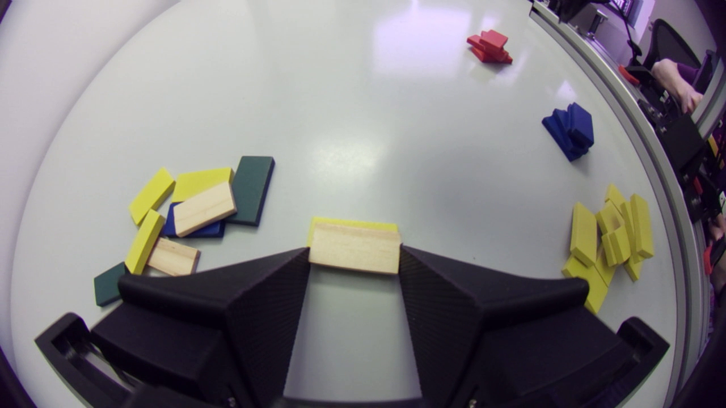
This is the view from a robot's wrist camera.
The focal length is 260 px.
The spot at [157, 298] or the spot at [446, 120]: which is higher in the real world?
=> the spot at [157, 298]
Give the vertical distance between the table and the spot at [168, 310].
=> around 2.6 in
